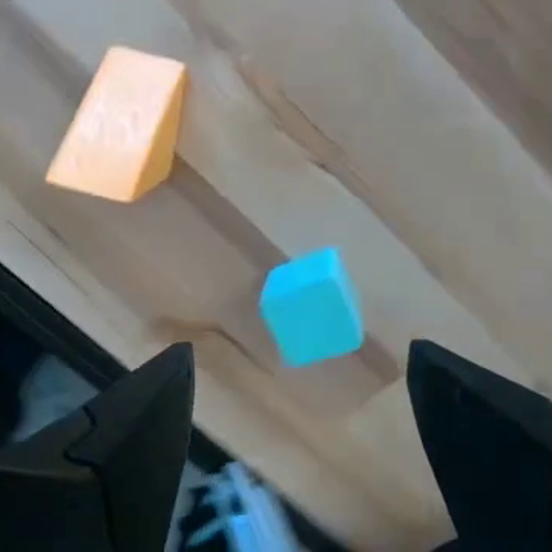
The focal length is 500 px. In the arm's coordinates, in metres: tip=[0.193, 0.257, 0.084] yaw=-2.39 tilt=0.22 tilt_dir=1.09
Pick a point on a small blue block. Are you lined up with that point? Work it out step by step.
Small blue block: pixel (308, 301)
Spot straight below the gripper: (339, 227)
Offset right in the picture ≈ -0.007 m
Offset up in the picture ≈ -0.016 m
Picture right, in the arm's axes = (cos(yaw), sin(yaw)) = (cos(-2.39), sin(-2.39)) = (-0.731, -0.683)
Picture up, in the arm's axes = (-sin(yaw), cos(yaw)) = (0.683, -0.731)
Move = offset right × picture right + offset up × picture up = -0.007 × (-0.731, -0.683) + (-0.016) × (0.683, -0.731) = (-0.006, 0.016) m
New position = tip + move = (0.193, 0.257) + (-0.006, 0.016) = (0.187, 0.273) m
Distance to move = √((-0.006)² + 0.016²) = 0.017 m
Lined up (within 0.02 m)? 0.017 < 0.02, so yes
